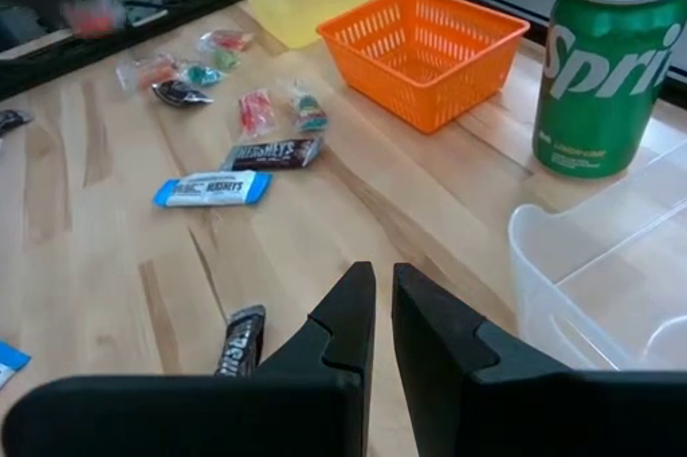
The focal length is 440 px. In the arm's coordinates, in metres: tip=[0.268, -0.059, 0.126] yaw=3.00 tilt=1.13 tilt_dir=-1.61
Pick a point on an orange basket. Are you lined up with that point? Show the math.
Orange basket: at (421, 47)
Spot straight below the gripper: (433, 448)
Gap right in the image ≈ 0.035 m, after correcting for the viewing angle (in raw pixels, the point is left of the landing spot)
Gap up in the image ≈ 0.364 m
Image right, in the arm's axes = (cos(yaw), sin(yaw)) = (cos(3.00), sin(3.00)) = (-0.990, 0.141)
Image up, in the arm's axes = (-sin(yaw), cos(yaw)) = (-0.141, -0.990)
Move = gap right × image right + gap up × image up = 0.035 × (-0.990, 0.141) + 0.364 × (-0.141, -0.990) = (-0.086, -0.355) m
Goal = tip + move = (0.268, -0.059) + (-0.086, -0.355) = (0.182, -0.414) m
Distance to move = √((-0.086)² + (-0.355)²) = 0.365 m
Lined up (within 0.02 m)? 0.365 ≥ 0.02, so no
